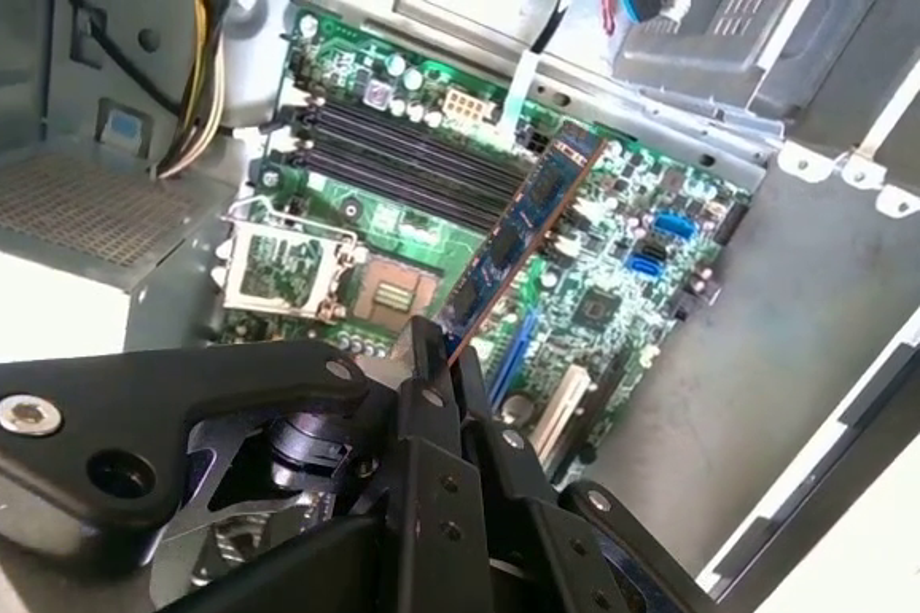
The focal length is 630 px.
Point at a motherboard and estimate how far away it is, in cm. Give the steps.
Pixel: (390, 179)
Edges: (260, 170), (664, 336)
Size in pixels = sqrt((664 - 260)^2 + (336 - 170)^2) = 437 px
Physical size ≈ 24.1 cm
Distance from the camera = focal length * physical size / size in pixels = 630 * 24.1 / 437 = 34.7 cm
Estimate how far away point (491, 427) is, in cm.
12.6
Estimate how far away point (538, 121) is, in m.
0.31
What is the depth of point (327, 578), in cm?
7.5
